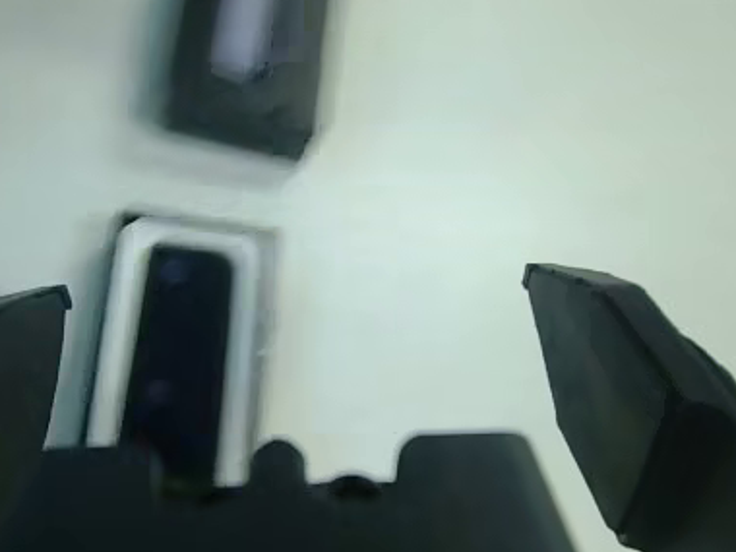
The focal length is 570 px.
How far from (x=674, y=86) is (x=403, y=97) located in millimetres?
143

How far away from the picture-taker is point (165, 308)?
0.530 feet

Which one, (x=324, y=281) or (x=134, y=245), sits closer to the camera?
(x=134, y=245)

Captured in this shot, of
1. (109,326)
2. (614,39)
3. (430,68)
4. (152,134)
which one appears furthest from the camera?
(614,39)

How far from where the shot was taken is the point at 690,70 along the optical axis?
0.307 metres

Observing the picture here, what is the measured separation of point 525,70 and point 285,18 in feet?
0.388

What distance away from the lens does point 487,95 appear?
258 millimetres

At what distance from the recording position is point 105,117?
19.4cm

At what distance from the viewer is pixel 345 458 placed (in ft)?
0.626

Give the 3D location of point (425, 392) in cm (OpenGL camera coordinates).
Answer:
(2.0, -4.2, -20.8)

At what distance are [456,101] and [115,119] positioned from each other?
0.137 meters

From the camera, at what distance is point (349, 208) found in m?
0.219

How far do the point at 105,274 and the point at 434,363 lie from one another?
119mm

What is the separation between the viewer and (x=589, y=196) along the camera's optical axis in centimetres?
26.1

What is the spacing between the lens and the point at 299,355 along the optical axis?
196 millimetres

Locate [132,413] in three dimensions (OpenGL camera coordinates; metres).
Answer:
(-0.065, -0.038, -0.150)

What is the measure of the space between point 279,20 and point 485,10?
0.366 ft

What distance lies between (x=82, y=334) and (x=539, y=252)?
0.176 meters

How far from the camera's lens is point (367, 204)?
222 millimetres

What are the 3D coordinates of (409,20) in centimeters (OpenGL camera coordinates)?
(1.7, 10.8, -25.5)

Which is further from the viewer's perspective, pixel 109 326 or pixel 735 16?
pixel 735 16

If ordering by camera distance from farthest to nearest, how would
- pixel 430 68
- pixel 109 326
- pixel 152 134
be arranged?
pixel 430 68
pixel 152 134
pixel 109 326

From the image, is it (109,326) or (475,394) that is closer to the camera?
(109,326)
